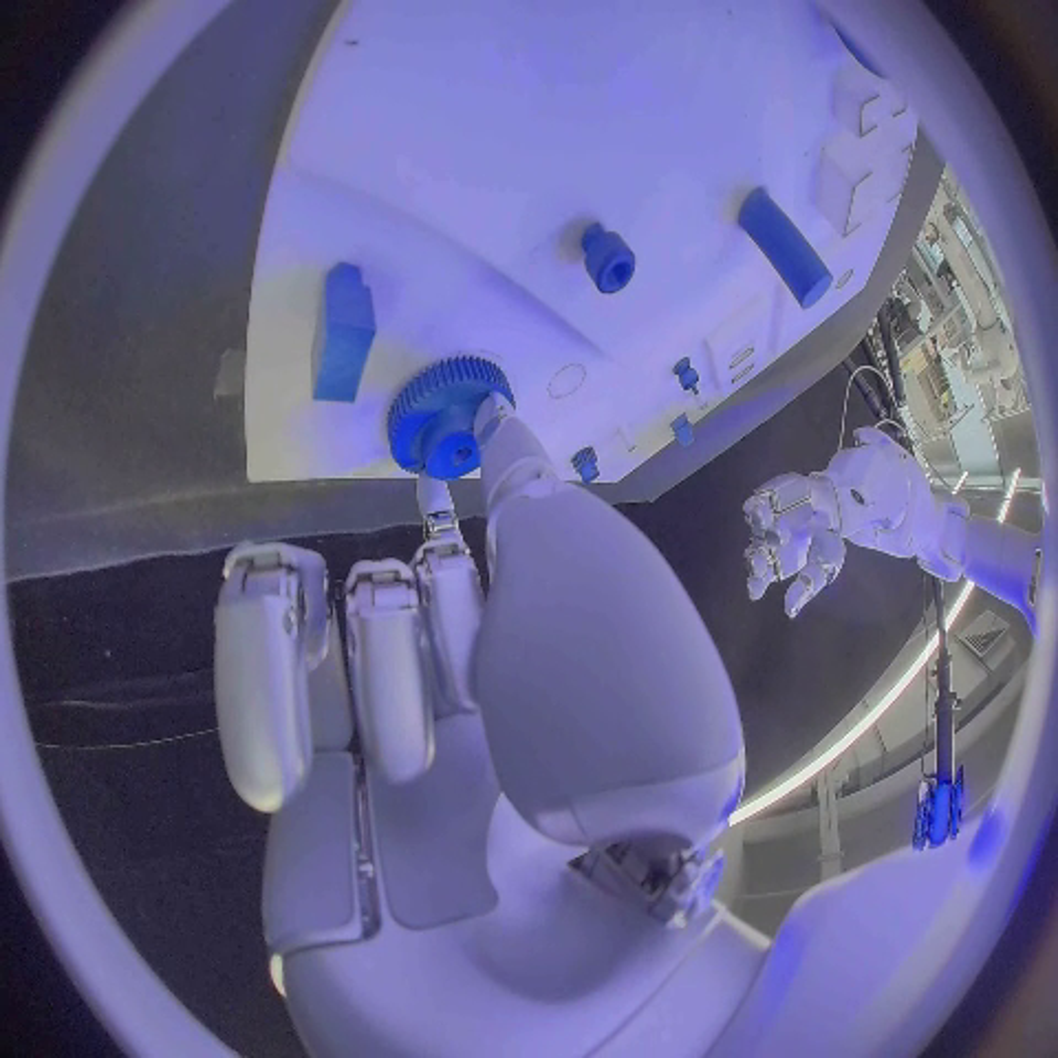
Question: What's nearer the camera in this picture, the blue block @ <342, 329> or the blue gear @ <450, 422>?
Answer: blue block

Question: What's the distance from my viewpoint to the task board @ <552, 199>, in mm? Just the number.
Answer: 59

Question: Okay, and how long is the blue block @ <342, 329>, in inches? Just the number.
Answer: 1.2

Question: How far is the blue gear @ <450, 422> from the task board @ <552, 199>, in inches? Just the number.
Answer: 3.0

